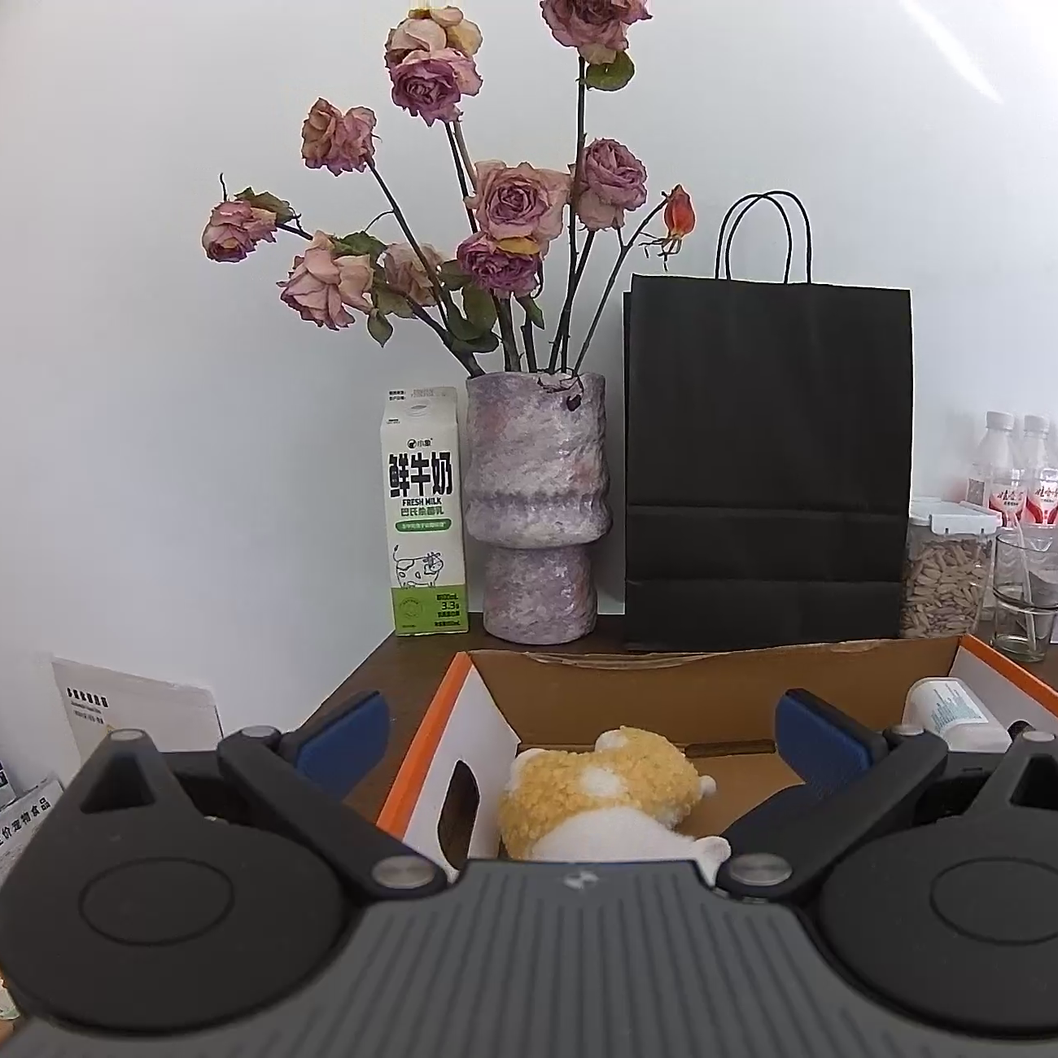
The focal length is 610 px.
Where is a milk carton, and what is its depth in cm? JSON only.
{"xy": [418, 431], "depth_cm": 53.0}
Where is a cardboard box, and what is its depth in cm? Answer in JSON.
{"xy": [500, 703], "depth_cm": 35.7}
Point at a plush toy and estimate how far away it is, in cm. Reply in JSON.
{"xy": [618, 802], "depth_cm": 23.7}
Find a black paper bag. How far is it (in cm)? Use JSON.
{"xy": [767, 398], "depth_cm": 49.1}
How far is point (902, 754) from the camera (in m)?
0.084
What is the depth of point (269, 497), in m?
0.660
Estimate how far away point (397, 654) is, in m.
0.525
